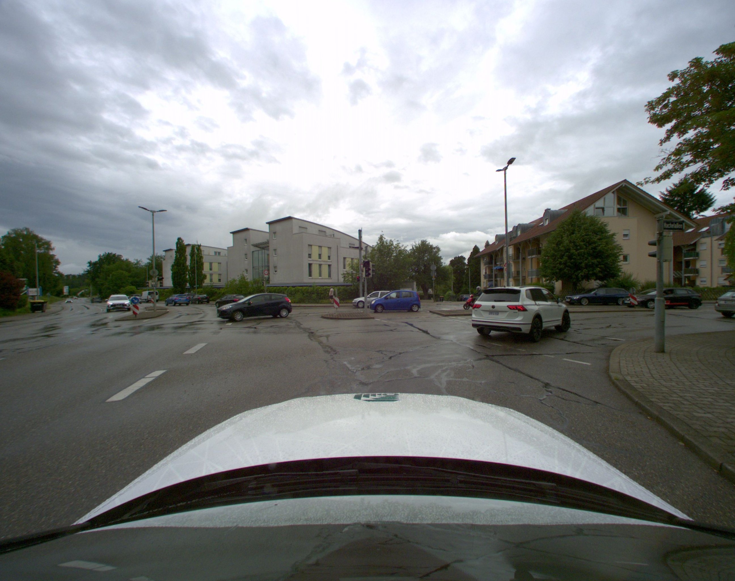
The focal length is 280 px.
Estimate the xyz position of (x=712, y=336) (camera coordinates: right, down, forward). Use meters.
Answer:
(10.14, 1.39, 8.20)

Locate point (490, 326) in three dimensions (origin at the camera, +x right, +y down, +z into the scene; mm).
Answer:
(3464, 1098, 8088)

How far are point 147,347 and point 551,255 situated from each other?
34.3m

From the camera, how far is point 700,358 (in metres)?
5.61

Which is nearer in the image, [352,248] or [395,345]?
[395,345]

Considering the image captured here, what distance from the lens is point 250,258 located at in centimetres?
4958

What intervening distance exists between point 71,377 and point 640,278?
1786 inches

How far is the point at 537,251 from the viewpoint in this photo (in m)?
36.2

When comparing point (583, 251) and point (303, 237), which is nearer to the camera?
point (583, 251)

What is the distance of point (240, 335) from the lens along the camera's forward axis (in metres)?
10.1

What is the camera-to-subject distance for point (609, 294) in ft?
72.6

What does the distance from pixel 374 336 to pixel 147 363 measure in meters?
6.06

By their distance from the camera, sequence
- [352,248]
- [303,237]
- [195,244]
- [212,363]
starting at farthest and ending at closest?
[195,244] > [352,248] > [303,237] > [212,363]

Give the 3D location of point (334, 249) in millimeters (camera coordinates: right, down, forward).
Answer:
(-6309, -6420, 45757)

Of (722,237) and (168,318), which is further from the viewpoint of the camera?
(168,318)

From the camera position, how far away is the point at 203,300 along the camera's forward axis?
41.1 m

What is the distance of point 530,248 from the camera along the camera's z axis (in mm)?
38009

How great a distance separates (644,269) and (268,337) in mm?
41497

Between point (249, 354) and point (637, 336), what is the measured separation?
11924 millimetres

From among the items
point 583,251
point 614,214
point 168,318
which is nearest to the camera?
point 168,318

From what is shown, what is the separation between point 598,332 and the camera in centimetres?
967

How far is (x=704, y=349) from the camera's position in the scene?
6.34m

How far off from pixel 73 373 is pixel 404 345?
23.8ft
